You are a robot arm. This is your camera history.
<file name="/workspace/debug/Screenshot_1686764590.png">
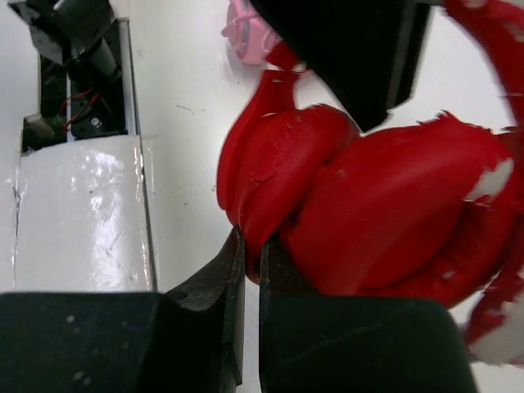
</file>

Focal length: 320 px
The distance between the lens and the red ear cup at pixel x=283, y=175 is 11.5 cm.
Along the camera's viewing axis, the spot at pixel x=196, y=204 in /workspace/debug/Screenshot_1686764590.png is 40.7 cm out.
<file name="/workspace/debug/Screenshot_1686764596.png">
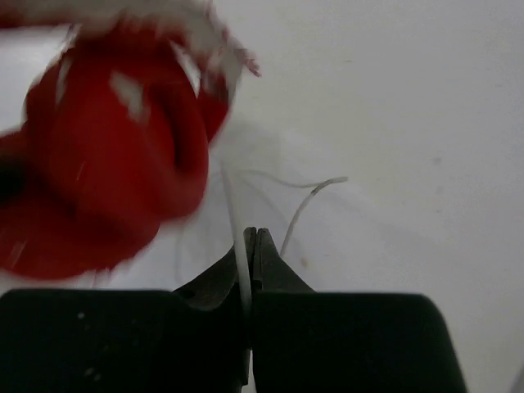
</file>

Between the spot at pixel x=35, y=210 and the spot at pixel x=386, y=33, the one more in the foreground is the spot at pixel x=35, y=210.
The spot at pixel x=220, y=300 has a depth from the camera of 6.8 cm.
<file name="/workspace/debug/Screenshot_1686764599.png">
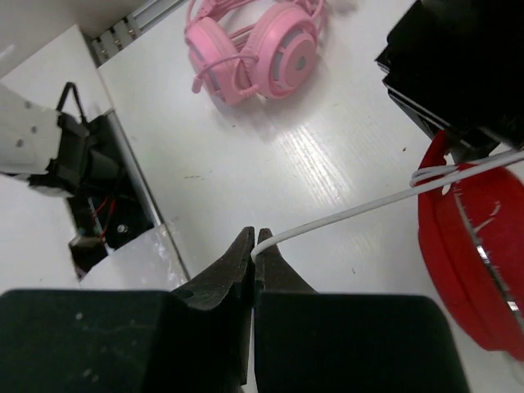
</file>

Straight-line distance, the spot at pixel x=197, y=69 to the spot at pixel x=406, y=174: 26.7 cm.
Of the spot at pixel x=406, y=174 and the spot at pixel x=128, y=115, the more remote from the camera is the spot at pixel x=128, y=115.
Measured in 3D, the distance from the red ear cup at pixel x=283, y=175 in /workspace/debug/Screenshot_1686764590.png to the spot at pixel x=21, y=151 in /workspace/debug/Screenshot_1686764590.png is 44.3 cm.
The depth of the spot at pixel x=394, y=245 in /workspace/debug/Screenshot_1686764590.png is 10.9 cm.
